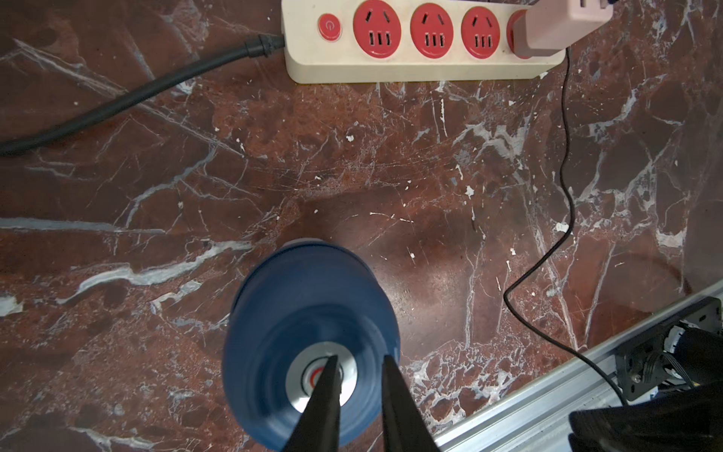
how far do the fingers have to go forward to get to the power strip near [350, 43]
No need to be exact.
0.15 meters.

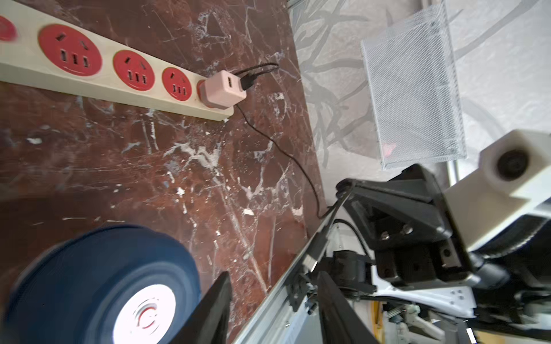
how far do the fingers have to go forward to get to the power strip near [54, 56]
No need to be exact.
0.11 meters.

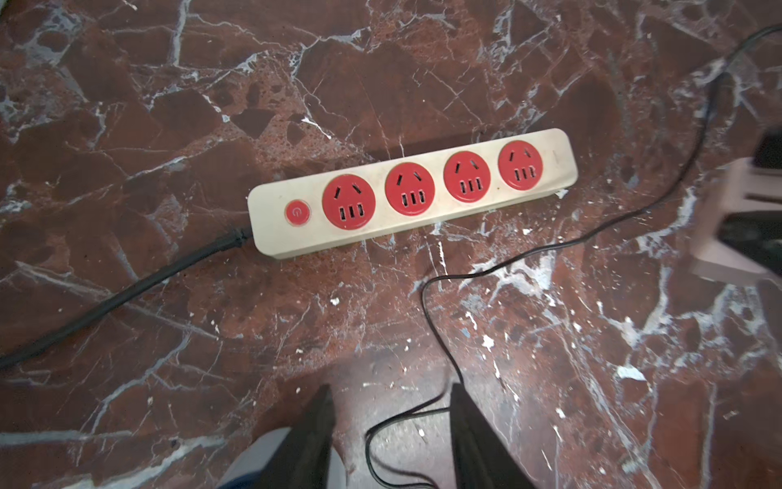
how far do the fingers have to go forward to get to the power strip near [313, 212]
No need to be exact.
0.11 meters.

